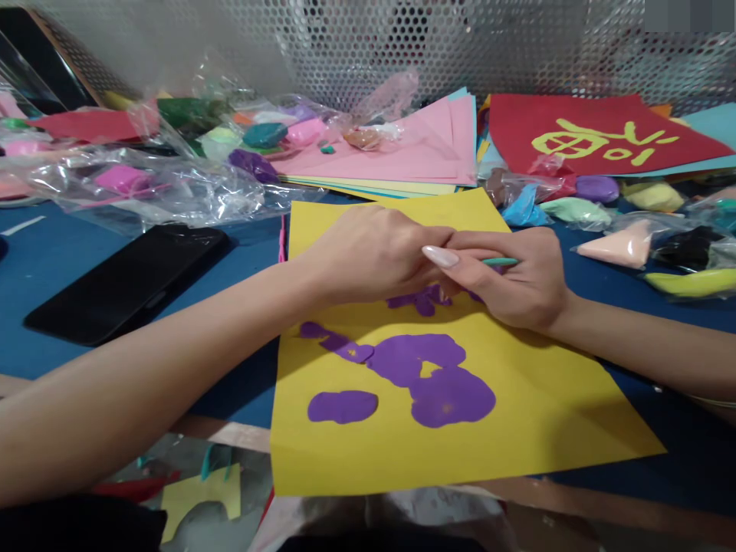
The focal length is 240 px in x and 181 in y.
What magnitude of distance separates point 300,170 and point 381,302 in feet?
0.89

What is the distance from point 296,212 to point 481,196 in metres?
0.20

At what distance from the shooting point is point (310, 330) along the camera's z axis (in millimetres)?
181

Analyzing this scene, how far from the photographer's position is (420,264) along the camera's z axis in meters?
0.13

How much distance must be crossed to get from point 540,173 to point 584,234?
0.10 metres

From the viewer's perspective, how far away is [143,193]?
267 mm

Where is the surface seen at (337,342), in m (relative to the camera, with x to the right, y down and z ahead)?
(-0.021, 0.063, 0.173)

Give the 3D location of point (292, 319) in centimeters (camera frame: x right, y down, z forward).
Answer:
(-4.3, 3.4, 14.4)

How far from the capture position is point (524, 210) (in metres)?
0.23

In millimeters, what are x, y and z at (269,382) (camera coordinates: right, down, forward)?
(-63, 91, 160)

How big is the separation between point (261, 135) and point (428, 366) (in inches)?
16.61

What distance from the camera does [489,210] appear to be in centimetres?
24.3

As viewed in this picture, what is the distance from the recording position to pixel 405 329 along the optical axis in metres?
0.18

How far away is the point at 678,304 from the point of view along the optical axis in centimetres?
17.8

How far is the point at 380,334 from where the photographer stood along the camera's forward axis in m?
0.17

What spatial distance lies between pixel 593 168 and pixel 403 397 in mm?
379

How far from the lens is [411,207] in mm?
259

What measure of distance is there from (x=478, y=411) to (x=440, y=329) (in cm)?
6.7
